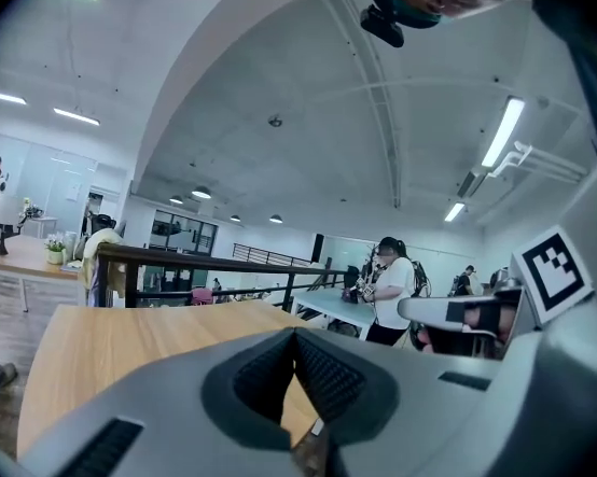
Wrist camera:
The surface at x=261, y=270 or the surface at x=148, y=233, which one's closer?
The surface at x=261, y=270.
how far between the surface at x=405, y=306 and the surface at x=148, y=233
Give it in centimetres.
750 centimetres.
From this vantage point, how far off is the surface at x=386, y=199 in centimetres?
453 centimetres.
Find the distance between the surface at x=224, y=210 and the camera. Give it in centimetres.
691 centimetres.
